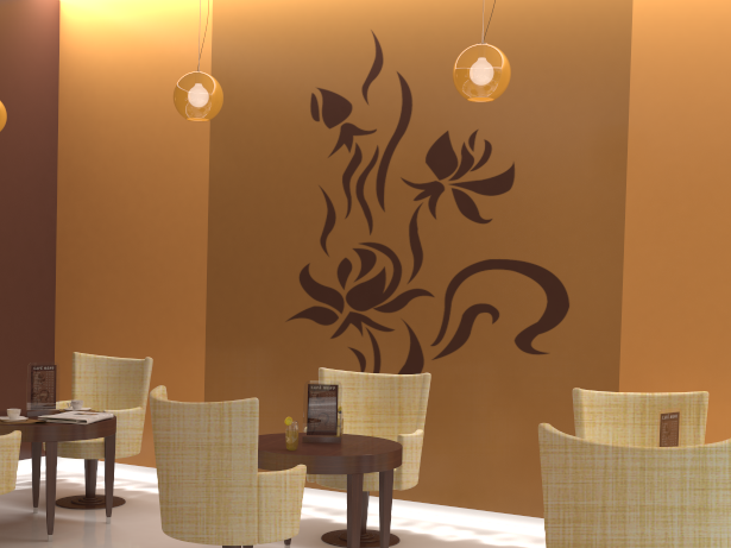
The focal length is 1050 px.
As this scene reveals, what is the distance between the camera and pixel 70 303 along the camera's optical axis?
27.9ft

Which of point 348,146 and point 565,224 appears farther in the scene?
point 348,146

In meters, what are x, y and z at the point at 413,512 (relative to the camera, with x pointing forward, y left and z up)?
(7.14, -0.33, -1.63)

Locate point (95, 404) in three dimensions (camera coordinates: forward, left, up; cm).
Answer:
(748, 194, -94)

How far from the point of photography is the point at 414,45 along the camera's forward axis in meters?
7.13

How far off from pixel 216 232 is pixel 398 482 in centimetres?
266

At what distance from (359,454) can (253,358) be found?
2.54m

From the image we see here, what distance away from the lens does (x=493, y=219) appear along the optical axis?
6.83 m

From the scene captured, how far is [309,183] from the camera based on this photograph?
294 inches

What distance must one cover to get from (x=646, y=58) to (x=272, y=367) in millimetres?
3267

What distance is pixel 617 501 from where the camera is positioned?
3657 mm

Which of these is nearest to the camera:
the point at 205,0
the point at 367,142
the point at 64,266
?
the point at 367,142

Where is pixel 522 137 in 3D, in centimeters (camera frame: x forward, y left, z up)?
(676, -99, 86)

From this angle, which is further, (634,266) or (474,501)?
(474,501)

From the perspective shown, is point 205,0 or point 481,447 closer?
point 481,447

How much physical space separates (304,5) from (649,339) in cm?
334

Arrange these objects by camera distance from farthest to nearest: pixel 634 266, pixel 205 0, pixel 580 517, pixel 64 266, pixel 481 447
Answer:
pixel 64 266 → pixel 205 0 → pixel 481 447 → pixel 634 266 → pixel 580 517

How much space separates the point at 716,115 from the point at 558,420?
80.3 inches

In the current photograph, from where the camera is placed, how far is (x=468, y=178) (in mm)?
6917

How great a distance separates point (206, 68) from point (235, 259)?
145 centimetres

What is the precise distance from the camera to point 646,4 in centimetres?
643

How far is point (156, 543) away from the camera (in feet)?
19.8

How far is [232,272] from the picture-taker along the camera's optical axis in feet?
25.5
